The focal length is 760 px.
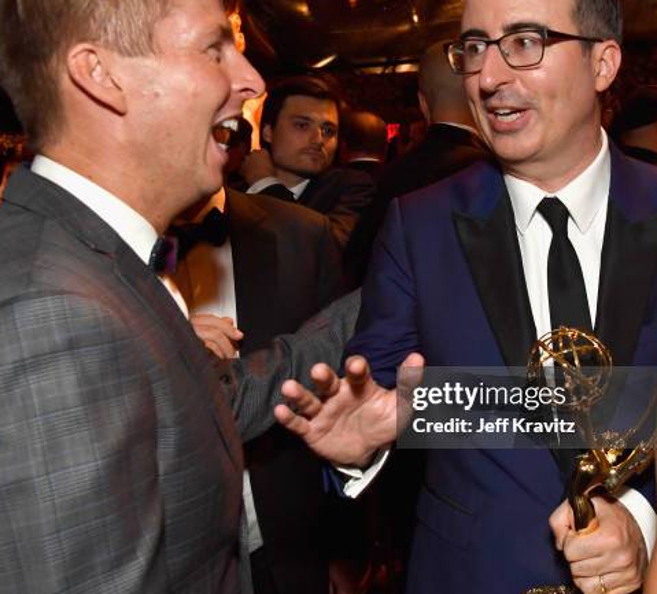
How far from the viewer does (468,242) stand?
5.27 ft

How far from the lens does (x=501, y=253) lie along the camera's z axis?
1587 millimetres

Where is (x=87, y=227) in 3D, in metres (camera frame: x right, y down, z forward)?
(-0.38, -0.11, 1.19)

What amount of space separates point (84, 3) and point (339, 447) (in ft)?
3.36

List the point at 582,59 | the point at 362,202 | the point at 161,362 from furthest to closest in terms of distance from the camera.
1. the point at 362,202
2. the point at 582,59
3. the point at 161,362

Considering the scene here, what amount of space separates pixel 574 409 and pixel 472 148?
1.87 meters

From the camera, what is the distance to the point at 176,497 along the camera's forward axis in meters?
1.14

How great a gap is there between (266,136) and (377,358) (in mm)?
2431

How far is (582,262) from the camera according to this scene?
156 centimetres

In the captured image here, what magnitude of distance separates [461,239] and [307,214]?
2.58 feet

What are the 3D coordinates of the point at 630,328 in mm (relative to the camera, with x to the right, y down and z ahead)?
(578, 60, 1456)

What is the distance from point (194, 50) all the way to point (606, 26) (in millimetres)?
939

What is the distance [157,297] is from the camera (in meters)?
1.24

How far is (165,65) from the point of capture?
126cm

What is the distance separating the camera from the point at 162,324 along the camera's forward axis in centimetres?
121

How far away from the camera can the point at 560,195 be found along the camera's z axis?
5.30 feet

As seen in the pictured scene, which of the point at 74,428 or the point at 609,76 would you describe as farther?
the point at 609,76

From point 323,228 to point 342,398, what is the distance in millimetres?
813

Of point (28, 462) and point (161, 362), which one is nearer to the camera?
point (28, 462)

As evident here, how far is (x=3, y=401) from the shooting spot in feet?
3.13

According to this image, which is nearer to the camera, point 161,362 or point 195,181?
point 161,362

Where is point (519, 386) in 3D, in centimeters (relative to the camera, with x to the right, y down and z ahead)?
(37, 17, 149)

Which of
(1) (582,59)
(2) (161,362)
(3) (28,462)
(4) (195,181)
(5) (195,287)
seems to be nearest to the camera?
(3) (28,462)
